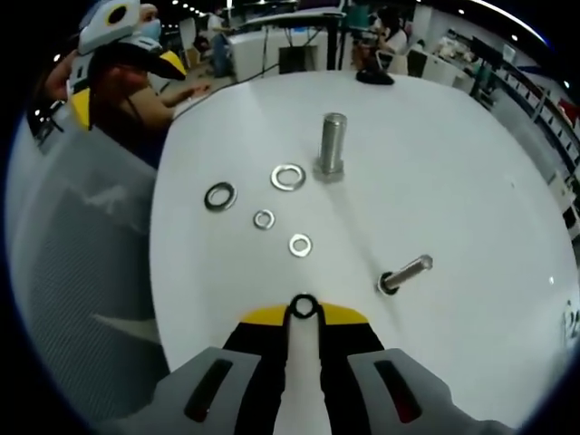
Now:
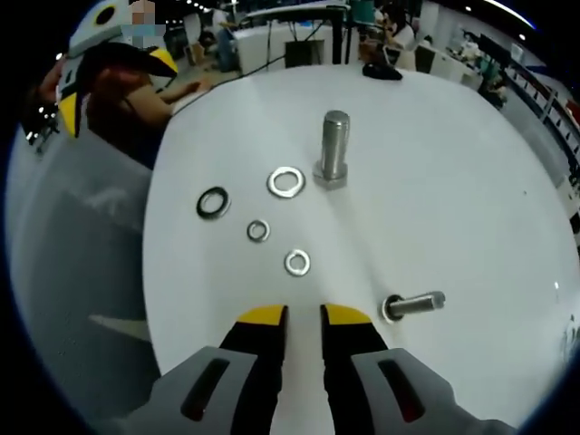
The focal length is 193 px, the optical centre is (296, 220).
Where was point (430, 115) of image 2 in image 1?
[421, 117]
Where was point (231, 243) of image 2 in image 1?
[238, 231]
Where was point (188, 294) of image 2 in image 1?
[196, 281]
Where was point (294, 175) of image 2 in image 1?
[294, 171]
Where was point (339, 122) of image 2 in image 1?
[337, 122]
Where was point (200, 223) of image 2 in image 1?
[208, 215]
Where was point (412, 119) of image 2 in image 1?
[404, 120]
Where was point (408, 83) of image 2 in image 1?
[401, 88]
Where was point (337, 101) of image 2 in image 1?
[334, 104]
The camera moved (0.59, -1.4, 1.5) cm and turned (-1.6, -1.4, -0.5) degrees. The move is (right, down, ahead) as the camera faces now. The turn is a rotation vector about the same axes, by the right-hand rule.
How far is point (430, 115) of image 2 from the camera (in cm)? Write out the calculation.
In image 1: (421, 117)
Lens distortion: too large to triangulate
Depth by eye: about 24.3 cm
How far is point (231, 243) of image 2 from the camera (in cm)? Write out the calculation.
In image 1: (238, 231)
Lens distortion: small
Without the rotation = (238, 231) rotated by (1.6, 1.4, 0.5) degrees = (243, 225)
Parallax in y = 225 - 243 = -18 px
Pixels from centre = 225 - 220 = 5 px
Depth = (focal length * move down - pixels from centre * move ahead) / parallax = (193 * (-1.4) - 5 * 1.5) / (-18) = (-270.2 - 7.5) / (-18) = -277.7 / (-18) = 15.4 cm
